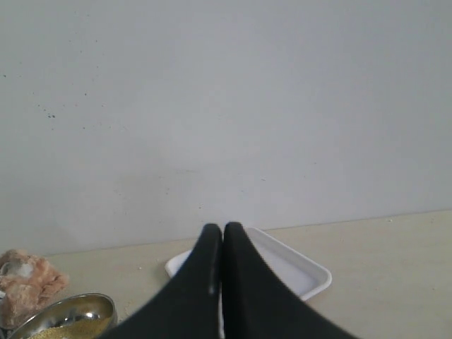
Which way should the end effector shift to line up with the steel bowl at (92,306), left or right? left
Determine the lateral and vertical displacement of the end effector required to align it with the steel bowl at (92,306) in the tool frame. 18.0 cm left, 29.6 cm down
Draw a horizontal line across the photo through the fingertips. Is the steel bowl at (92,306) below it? yes
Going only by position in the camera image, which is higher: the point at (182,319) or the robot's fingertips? the robot's fingertips
